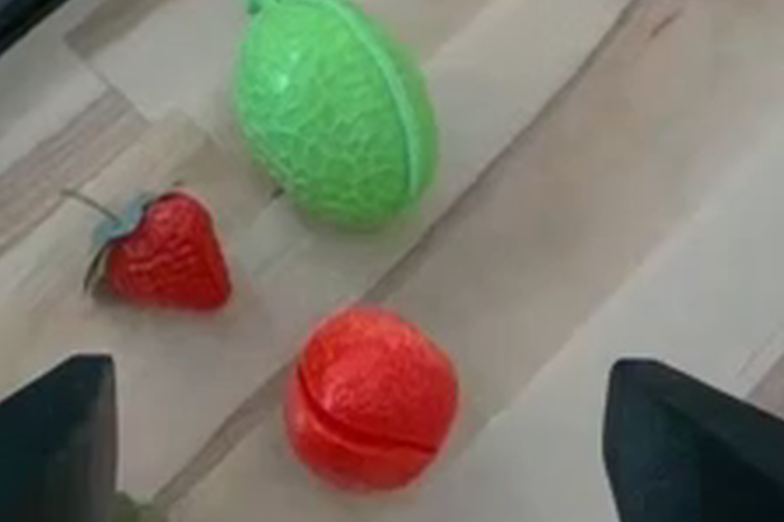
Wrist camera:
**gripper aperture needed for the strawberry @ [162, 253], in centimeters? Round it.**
3 centimeters

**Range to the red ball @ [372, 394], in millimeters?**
274 millimeters

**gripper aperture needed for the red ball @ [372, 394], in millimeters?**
42 millimeters

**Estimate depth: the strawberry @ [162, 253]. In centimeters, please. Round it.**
30 centimeters

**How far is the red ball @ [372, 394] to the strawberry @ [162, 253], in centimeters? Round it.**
7 centimeters

